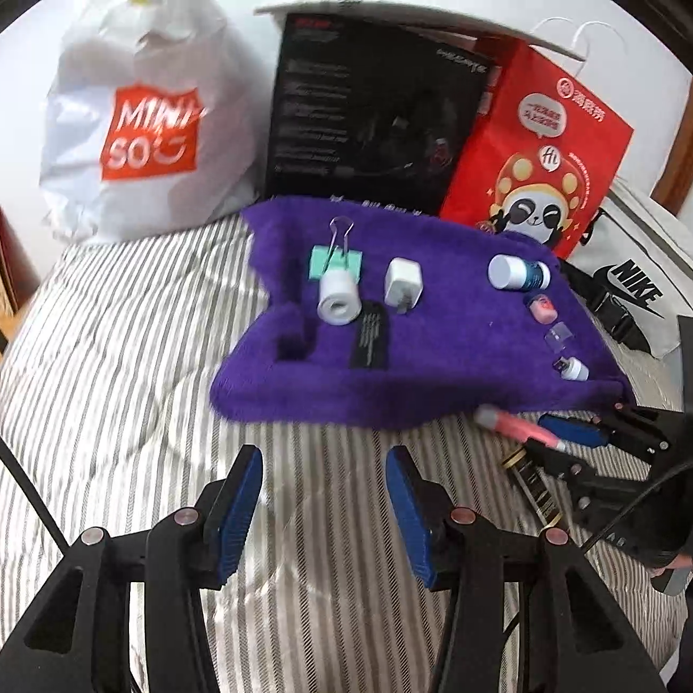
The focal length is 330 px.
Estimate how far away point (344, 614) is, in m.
0.13
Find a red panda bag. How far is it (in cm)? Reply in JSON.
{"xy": [544, 150], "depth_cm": 25.0}
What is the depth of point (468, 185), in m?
0.30
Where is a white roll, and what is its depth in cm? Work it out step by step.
Pixel: (339, 304)
Edges: (339, 268), (339, 325)
Span in pixels = 325 - 268 = 57 px
Physical span ≈ 4.2 cm
Distance = focal length · physical span / span in pixels = 330 · 4.2 / 57 = 24.3 cm
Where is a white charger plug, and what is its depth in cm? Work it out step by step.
Pixel: (404, 284)
Edges: (384, 284), (422, 285)
Span in pixels = √((422 - 384)² + (285 - 284)²) = 38 px
Physical span ≈ 3.0 cm
Distance = focal length · physical span / span in pixels = 330 · 3.0 / 38 = 26.1 cm
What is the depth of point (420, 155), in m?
0.29
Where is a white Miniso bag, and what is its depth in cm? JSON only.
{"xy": [150, 147], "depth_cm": 18.7}
